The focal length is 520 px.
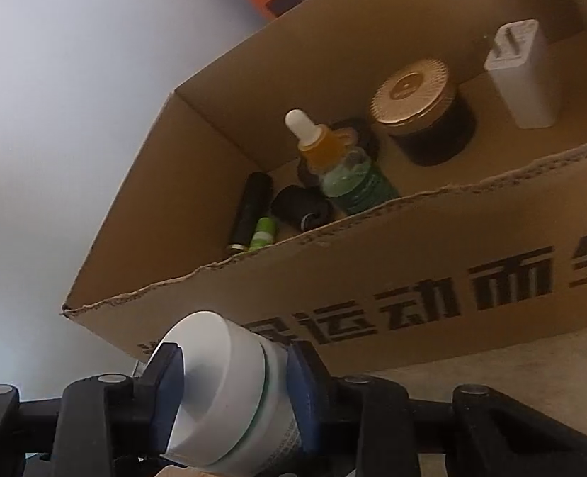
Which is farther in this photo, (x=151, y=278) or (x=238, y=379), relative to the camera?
(x=151, y=278)

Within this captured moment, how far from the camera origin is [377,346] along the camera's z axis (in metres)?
0.233

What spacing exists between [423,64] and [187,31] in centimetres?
109.3

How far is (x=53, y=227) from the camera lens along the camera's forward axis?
34.86 inches

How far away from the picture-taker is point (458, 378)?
0.744 feet

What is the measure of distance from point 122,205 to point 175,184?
0.052 metres

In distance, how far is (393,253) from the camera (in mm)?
174

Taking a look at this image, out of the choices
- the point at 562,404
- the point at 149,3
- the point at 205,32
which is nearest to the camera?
the point at 562,404

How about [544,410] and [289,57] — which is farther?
[289,57]

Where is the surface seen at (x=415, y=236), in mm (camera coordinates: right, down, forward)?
(38, -1, 164)

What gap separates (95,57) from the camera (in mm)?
1030

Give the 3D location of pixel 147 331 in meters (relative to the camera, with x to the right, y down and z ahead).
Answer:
(-0.074, 0.048, 0.262)

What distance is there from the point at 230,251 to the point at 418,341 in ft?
0.624

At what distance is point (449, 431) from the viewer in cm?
8.8

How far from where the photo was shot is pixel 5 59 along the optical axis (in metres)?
0.860

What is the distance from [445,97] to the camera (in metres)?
0.289

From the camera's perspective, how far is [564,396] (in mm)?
188

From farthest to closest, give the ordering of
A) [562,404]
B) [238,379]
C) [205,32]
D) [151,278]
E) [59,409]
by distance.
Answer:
1. [205,32]
2. [151,278]
3. [562,404]
4. [238,379]
5. [59,409]

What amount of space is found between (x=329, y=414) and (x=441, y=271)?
0.097 m

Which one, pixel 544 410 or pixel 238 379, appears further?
pixel 544 410

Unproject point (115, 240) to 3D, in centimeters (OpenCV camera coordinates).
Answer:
(-11.1, 0.2, 31.9)

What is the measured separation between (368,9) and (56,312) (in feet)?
2.500

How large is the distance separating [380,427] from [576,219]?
4.03 inches
